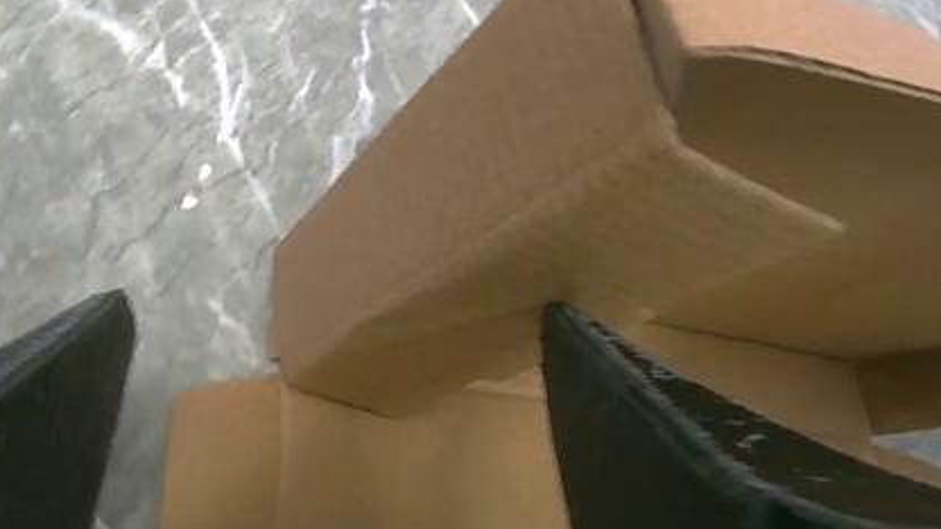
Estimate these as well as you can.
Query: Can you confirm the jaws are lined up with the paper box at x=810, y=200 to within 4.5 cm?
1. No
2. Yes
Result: 1
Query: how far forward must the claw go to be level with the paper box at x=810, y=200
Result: 0.8 cm
